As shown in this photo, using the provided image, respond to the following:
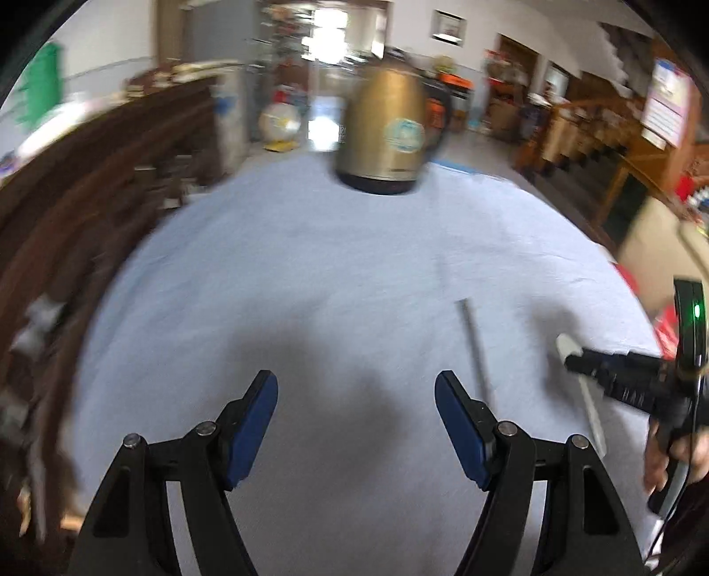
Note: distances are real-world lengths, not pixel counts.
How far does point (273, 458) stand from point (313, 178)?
0.377 metres

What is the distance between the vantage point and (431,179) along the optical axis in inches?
16.64

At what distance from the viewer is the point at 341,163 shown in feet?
1.233

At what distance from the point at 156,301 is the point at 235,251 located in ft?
0.330

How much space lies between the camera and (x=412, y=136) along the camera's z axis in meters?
0.319

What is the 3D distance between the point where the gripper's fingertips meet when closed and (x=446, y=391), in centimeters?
4.8

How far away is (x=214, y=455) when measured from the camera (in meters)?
0.064

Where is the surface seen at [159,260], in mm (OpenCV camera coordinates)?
(-226, -51, 254)

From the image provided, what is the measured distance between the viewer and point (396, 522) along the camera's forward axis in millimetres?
127

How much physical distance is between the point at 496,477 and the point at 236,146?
91.05 inches

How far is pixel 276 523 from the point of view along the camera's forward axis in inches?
4.77

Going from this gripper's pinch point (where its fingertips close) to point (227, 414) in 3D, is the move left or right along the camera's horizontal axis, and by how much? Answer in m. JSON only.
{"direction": "left", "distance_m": 0.042}

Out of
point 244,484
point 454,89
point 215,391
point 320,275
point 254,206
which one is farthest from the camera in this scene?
point 454,89

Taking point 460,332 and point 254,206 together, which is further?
point 254,206

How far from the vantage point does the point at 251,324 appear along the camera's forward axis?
213mm

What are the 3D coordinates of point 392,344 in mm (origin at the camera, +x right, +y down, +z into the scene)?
(30, 32, 212)

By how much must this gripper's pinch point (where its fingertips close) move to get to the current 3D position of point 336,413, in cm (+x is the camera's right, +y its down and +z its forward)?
(-1.2, 3.9, 4.3)

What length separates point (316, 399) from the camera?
179 millimetres

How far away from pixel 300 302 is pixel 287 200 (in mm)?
181

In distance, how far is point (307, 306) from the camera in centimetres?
22.9

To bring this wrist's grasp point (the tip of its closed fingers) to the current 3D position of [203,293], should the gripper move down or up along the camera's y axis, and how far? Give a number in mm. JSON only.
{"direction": "up", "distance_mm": 44}

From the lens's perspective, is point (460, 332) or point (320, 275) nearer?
point (460, 332)

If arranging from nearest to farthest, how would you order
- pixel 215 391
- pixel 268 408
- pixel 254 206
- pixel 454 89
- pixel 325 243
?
pixel 268 408
pixel 215 391
pixel 325 243
pixel 254 206
pixel 454 89

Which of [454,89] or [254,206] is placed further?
[454,89]

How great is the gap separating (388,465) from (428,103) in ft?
1.428

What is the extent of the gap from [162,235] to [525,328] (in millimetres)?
438

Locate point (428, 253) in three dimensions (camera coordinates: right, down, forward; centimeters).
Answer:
(8.2, -5.6, 28.8)
